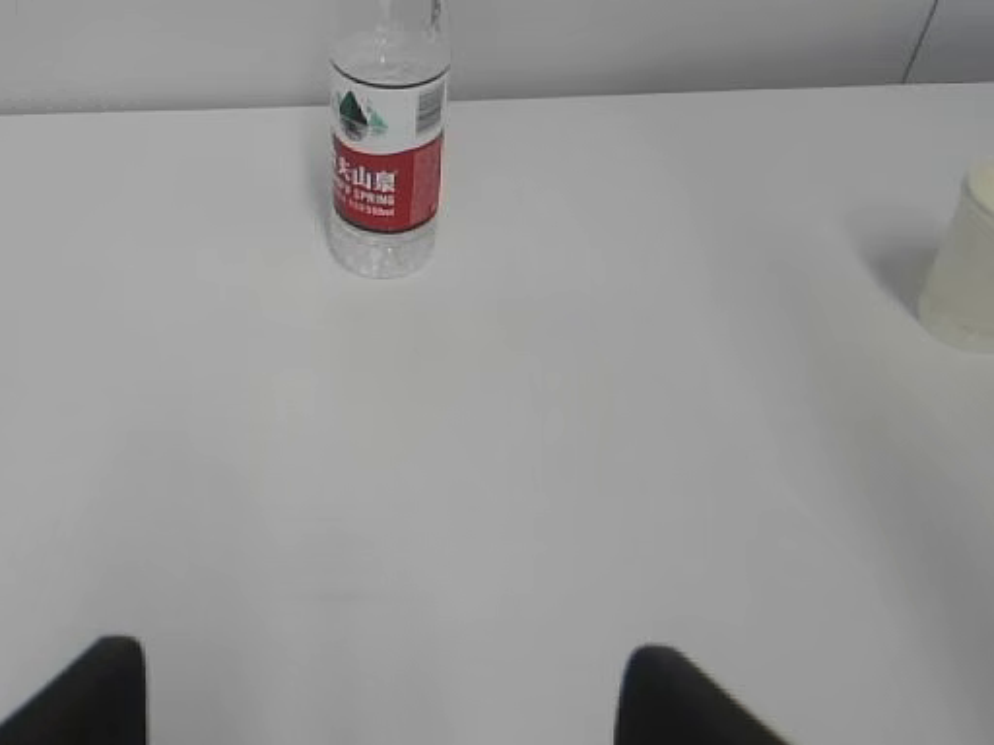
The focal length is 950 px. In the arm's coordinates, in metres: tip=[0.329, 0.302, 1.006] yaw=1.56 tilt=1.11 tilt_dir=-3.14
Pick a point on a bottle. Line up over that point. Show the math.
Bottle: at (393, 53)
Going straight down, the gripper lands: below the picture
Gap right in the picture ≈ 0.001 m
Gap up in the picture ≈ 0.391 m
Picture right, in the arm's axes = (cos(yaw), sin(yaw)) = (cos(1.56), sin(1.56)) = (0.011, 1.000)
Picture up, in the arm's axes = (-sin(yaw), cos(yaw)) = (-1.000, 0.011)
Move = gap right × picture right + gap up × picture up = 0.001 × (0.011, 1.000) + 0.391 × (-1.000, 0.011) = (-0.391, 0.005) m
Goal = tip + move = (0.329, 0.302) + (-0.391, 0.005) = (-0.062, 0.307) m
Length of the move = √((-0.391)² + 0.005²) = 0.391 m
Lined up before the move (within 0.02 m)? 0.391 ≥ 0.02, so no
